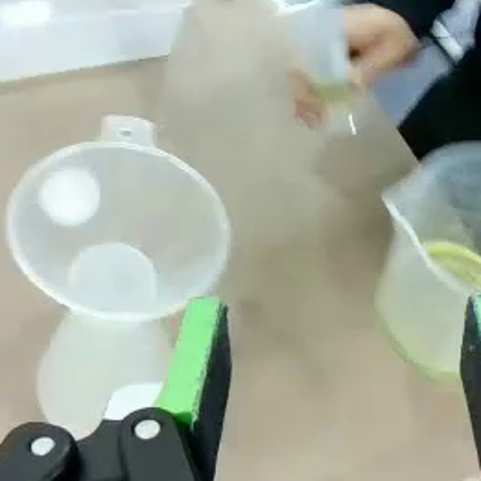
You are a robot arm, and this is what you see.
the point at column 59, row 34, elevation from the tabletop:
5.3 cm
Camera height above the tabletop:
46.6 cm
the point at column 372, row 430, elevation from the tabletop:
0.0 cm
